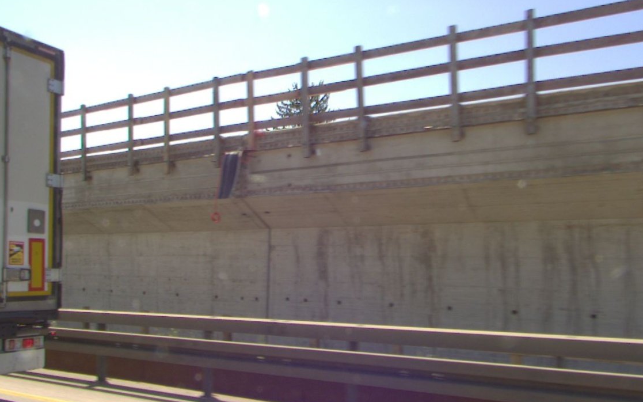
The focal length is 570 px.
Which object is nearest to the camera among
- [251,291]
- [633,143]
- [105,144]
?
[633,143]

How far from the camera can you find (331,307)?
11169 millimetres

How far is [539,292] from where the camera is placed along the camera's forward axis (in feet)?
30.5

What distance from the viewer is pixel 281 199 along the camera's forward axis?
1079 cm

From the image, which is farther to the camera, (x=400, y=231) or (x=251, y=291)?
(x=251, y=291)

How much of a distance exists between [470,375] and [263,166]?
5.27 metres

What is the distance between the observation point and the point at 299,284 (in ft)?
38.0

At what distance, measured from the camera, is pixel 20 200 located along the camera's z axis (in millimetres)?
5775

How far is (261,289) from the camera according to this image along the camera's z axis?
12026 mm

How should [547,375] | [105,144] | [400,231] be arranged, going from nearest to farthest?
[547,375] → [400,231] → [105,144]

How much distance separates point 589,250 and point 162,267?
30.6 ft

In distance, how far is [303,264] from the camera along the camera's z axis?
1155 centimetres

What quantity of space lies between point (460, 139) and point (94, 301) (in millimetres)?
10517

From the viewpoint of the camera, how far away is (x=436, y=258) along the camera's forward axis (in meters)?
10.2

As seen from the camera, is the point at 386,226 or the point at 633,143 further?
the point at 386,226

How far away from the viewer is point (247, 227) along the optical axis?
481 inches

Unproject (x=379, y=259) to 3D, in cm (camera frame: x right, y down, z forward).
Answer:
(109, 107, 1074)

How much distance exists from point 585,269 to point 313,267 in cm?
500

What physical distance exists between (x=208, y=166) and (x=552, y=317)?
276 inches

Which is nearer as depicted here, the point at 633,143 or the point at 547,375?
the point at 633,143

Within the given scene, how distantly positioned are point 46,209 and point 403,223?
6338mm

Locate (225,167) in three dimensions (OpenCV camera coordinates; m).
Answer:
(-1.84, -0.59, 10.87)

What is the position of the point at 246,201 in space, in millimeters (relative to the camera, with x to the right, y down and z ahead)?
(-1490, 24, 11231)
